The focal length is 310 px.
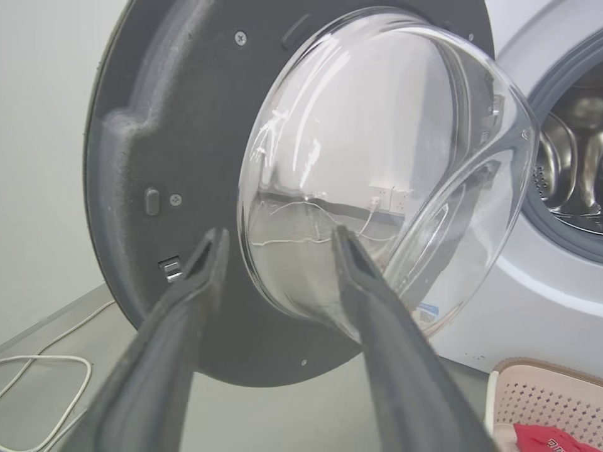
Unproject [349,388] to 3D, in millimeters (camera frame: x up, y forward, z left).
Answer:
(-335, 645, -98)

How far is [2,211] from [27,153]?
14.8 centimetres

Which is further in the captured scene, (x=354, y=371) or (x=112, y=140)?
(x=354, y=371)

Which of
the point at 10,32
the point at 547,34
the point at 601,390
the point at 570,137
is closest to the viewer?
the point at 547,34

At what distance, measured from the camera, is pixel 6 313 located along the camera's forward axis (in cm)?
73.5

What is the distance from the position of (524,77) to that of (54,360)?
1097 millimetres

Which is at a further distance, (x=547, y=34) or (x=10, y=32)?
(x=10, y=32)

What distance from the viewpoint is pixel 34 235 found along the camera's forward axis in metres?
0.731

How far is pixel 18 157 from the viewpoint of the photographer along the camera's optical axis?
654mm

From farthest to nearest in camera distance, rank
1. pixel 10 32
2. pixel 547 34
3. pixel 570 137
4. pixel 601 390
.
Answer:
pixel 570 137
pixel 10 32
pixel 601 390
pixel 547 34

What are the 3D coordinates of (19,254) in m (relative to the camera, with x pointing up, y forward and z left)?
(-0.072, 0.719, 0.705)

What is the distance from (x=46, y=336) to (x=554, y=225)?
115.8 cm

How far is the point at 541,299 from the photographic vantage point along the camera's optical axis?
513 mm

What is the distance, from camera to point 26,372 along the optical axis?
68.8cm

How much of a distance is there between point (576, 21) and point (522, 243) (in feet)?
1.036

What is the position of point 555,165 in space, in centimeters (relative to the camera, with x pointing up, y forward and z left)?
(14.6, 74.5, -60.9)

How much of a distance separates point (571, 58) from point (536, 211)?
21.6 cm

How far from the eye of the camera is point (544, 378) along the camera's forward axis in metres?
0.510

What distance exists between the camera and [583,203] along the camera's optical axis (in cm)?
75.0

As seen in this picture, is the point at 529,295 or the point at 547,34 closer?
the point at 547,34

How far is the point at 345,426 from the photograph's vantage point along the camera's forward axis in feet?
1.899

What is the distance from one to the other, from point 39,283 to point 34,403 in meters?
0.305

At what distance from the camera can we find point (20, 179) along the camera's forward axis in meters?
0.671
